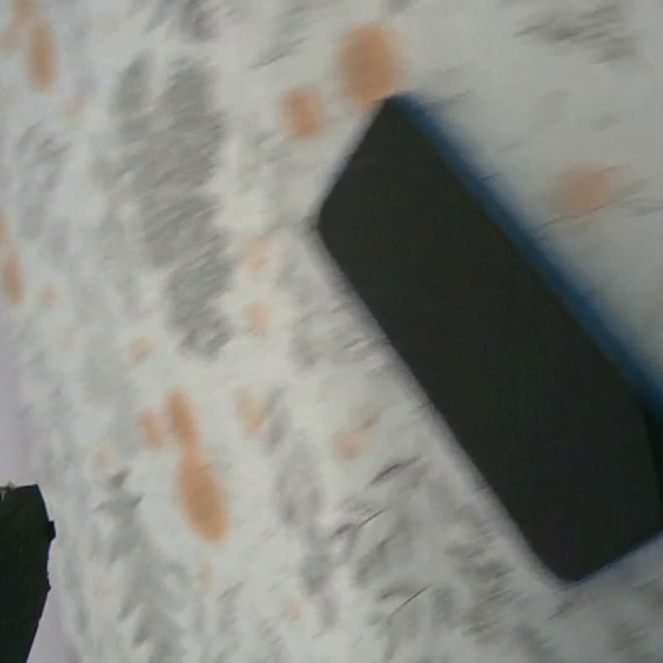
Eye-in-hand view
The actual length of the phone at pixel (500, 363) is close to 145 mm.
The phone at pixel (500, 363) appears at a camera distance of 217 mm.
